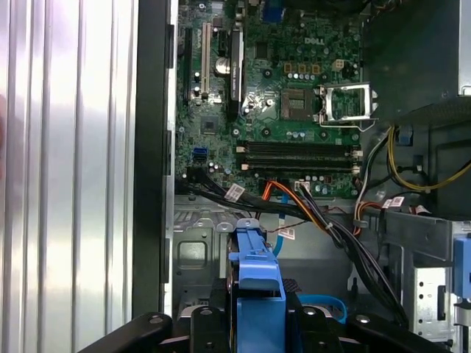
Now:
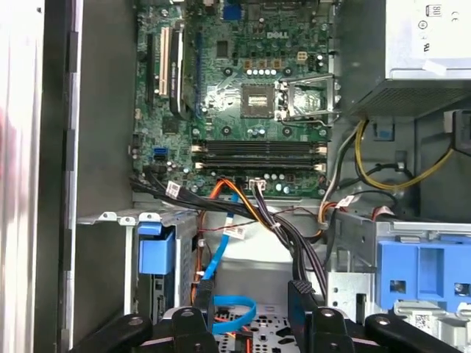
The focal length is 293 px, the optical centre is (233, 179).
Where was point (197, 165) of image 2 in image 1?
[244, 166]
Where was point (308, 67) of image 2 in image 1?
[342, 74]
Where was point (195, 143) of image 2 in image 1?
[240, 145]
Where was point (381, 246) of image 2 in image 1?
[462, 243]
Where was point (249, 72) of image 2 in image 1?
[289, 75]
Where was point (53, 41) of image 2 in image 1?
[150, 33]
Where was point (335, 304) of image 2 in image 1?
[420, 296]
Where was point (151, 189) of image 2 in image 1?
[207, 192]
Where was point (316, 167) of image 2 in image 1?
[355, 169]
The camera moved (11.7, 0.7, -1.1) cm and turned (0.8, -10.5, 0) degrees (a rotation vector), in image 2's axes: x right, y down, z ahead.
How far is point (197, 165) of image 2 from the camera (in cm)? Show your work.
In image 1: (244, 166)
Lens distortion: small
With the camera's turn undone = (244, 166) rotated by (-0.8, 10.5, 0) degrees = (299, 170)
Parallax in x = 299 - 197 = 102 px
Pixels from centre = 299 - 233 = 66 px
Depth = (focal length * move right - pixels from centre * move ahead) / parallax = (293 * 11.7 - 66 * (-1.1)) / 102 = (3428.1 - (-72.6)) / 102 = 3500.7 / 102 = 34.3 cm
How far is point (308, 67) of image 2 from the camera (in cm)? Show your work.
In image 1: (342, 74)
Lens distortion: small
With the camera's turn undone = (342, 74) rotated by (-0.8, 10.5, 0) degrees = (408, 69)
Parallax in x = 408 - 308 = 100 px
Pixels from centre = 408 - 233 = 175 px
Depth = (focal length * move right - pixels from centre * move ahead) / parallax = (293 * 11.7 - 175 * (-1.1)) / 100 = (3428.1 - (-192.5)) / 100 = 3620.6 / 100 = 36.2 cm
